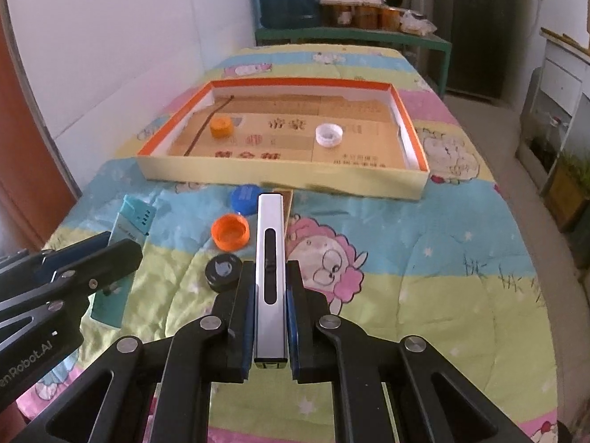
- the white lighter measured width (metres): 0.012
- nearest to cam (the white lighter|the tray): white lighter
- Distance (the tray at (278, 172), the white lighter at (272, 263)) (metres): 0.146
